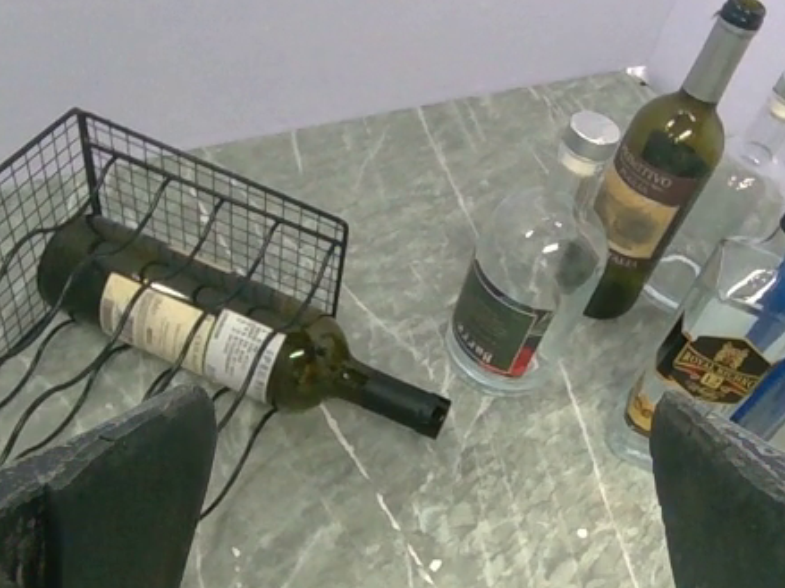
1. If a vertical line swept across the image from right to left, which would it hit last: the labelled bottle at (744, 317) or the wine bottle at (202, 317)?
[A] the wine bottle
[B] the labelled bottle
[A] the wine bottle
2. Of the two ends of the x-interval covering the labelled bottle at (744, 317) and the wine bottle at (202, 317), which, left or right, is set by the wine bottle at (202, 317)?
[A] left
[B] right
[A] left
